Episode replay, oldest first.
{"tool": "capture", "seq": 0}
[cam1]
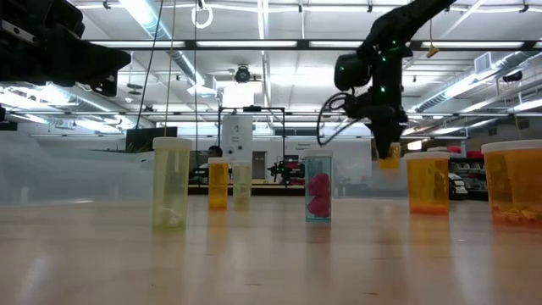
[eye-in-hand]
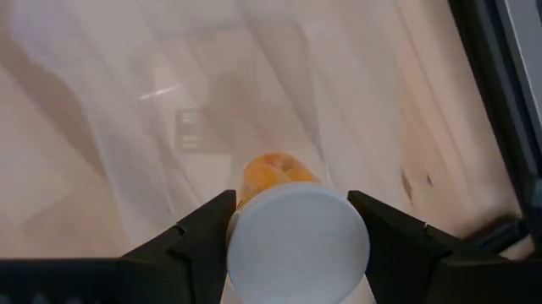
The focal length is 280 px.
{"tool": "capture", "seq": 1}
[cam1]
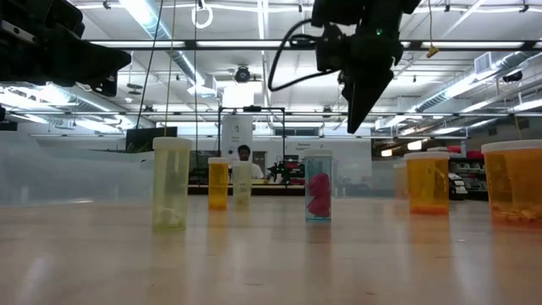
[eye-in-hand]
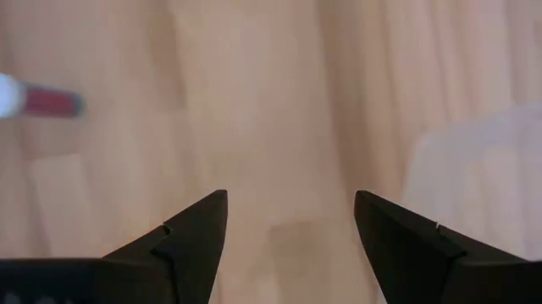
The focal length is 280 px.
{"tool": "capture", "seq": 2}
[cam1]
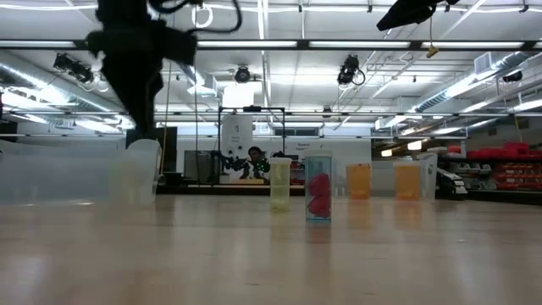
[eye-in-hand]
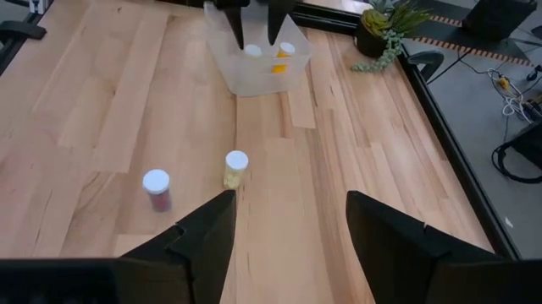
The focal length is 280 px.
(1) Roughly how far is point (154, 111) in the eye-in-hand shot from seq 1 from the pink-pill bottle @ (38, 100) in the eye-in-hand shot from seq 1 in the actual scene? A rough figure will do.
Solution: I get 7cm.
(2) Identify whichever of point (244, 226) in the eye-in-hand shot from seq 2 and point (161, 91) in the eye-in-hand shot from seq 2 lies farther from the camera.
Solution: That's point (161, 91) in the eye-in-hand shot from seq 2.
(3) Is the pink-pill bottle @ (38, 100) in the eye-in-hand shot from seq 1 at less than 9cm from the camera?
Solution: Nope
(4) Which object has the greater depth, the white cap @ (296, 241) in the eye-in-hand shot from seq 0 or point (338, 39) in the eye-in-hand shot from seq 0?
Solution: I think point (338, 39) in the eye-in-hand shot from seq 0.
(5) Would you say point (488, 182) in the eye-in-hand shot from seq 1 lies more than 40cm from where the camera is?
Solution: Nope
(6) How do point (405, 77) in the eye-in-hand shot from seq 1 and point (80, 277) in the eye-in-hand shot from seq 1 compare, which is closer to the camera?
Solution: Closer: point (80, 277) in the eye-in-hand shot from seq 1
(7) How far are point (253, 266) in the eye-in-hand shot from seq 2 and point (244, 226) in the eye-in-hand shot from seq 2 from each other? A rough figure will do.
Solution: About 5cm, straight-line.
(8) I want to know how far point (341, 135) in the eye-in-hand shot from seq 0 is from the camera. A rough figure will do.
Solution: 21cm or so.
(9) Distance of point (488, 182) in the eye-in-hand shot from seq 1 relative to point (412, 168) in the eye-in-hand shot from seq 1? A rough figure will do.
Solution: Roughly 6cm in a straight line.
